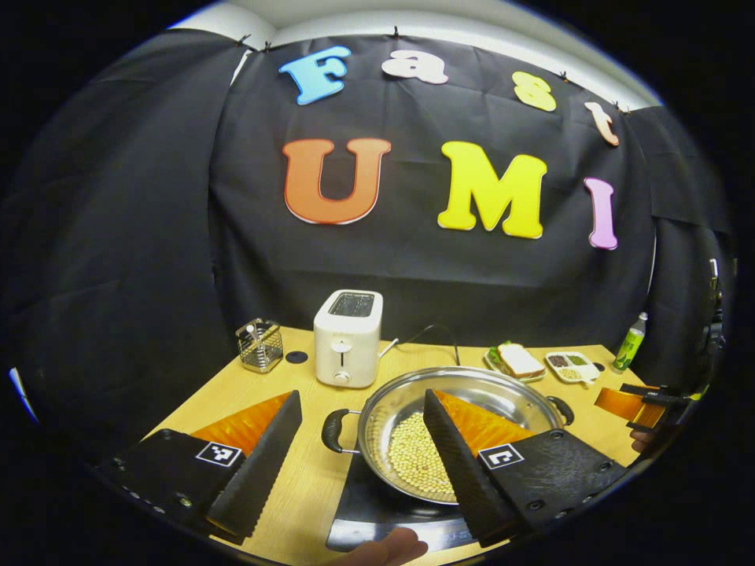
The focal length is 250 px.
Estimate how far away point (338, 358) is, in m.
0.421
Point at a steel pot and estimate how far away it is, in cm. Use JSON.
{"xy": [414, 404], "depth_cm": 32.1}
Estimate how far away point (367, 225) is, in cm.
65.2
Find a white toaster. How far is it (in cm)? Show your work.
Pixel: (347, 338)
Edges: (314, 336), (379, 340)
Apparent span = √((379 - 314)² + (340 - 336)²) = 65 px
Physical span ≈ 11.3 cm
Distance from the camera = focal length · physical span / apparent span = 250 · 11.3 / 65 = 43.5 cm
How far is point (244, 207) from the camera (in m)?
0.644
